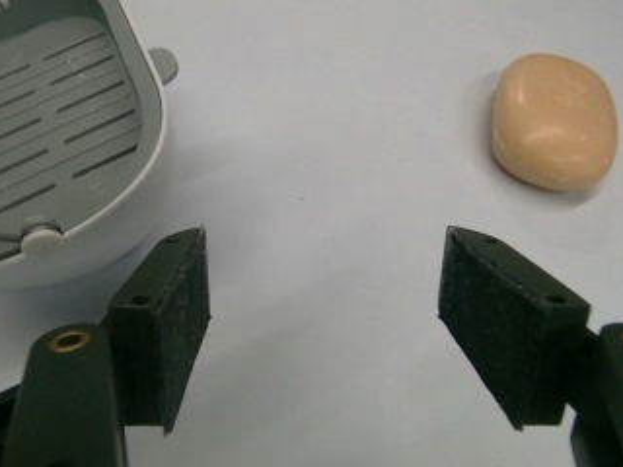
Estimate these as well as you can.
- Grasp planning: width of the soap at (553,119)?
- about 5.9 cm
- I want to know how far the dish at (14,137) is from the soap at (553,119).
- about 22.5 cm
